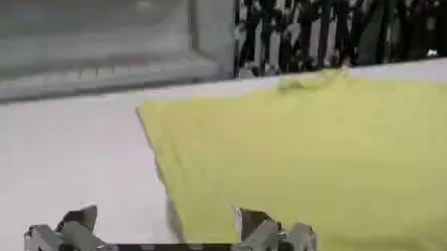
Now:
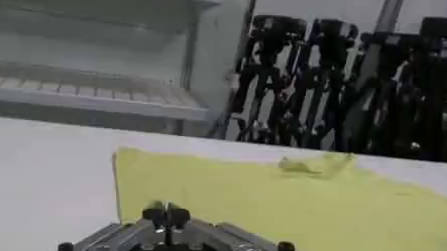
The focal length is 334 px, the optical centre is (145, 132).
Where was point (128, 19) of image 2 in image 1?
out of view
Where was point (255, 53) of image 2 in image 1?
[255, 0]
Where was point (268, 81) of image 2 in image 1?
[272, 23]
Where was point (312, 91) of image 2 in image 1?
[318, 23]
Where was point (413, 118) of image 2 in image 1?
[427, 26]
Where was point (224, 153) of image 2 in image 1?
[230, 90]
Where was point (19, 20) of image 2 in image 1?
[32, 22]
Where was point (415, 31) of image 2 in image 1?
out of view
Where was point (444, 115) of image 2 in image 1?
out of view
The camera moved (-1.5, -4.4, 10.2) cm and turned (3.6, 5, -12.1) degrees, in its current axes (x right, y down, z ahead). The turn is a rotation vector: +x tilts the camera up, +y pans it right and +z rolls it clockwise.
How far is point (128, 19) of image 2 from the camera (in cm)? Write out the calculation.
In image 1: out of view, so can't triangulate
Depth ~ 129.7 cm
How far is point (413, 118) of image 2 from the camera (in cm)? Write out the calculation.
In image 1: (427, 26)
Lens distortion: small
Corrected for the turn = (427, 26) rotated by (-3.6, -5, 12.1) degrees = (390, 108)
Shift in x = 390 - 413 = -23 px
Pixels from centre = 390 - 145 = 245 px
Depth = (focal length * move right - pixels from centre * move ahead) / shift = (334 * (-1.5) - 245 * 10.2) / (-23) = (-501 - 2499) / (-23) = -3000 / (-23) = 130.4 cm
